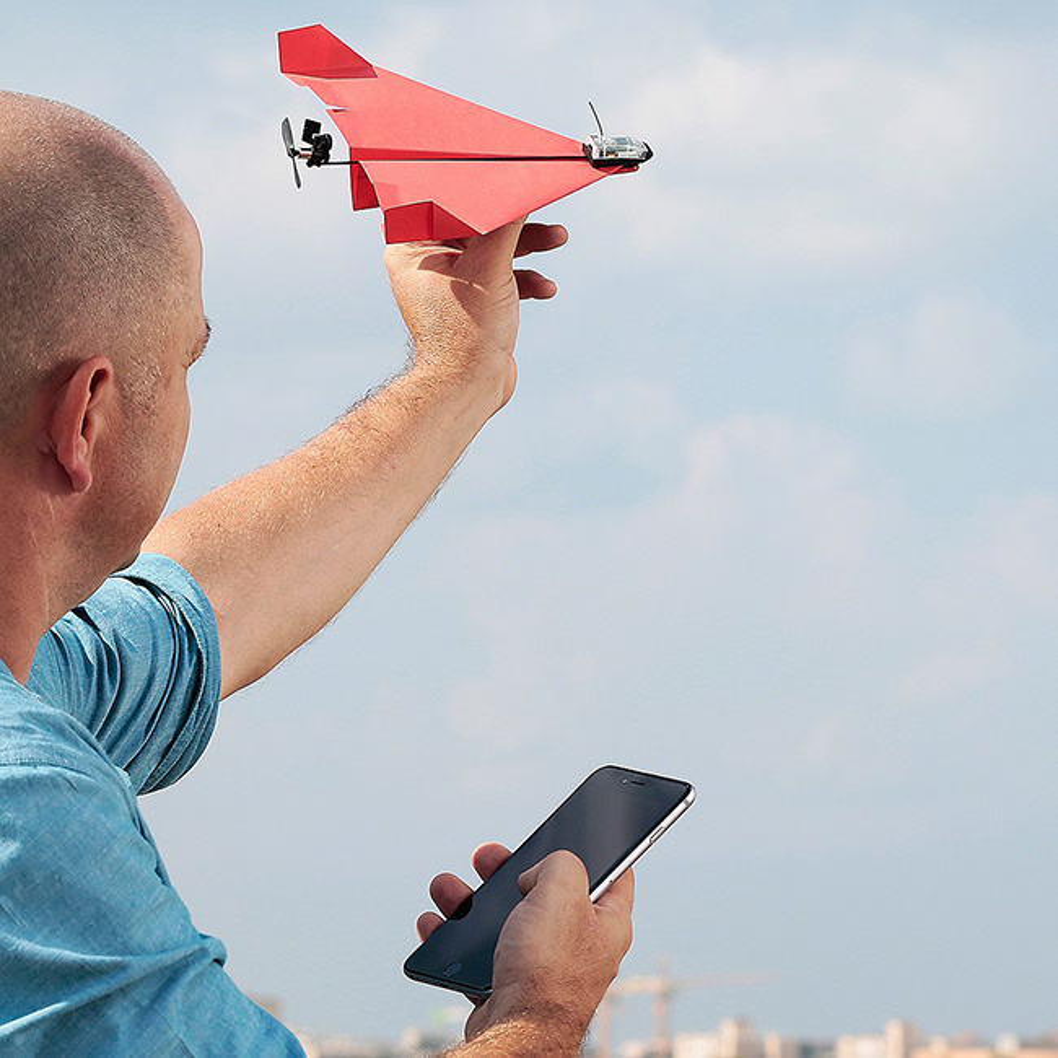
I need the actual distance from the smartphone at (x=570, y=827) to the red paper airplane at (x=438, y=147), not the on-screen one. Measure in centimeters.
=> 38.9 cm
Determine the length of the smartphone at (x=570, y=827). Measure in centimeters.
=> 14.3 cm
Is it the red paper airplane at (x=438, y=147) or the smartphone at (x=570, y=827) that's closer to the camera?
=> The smartphone
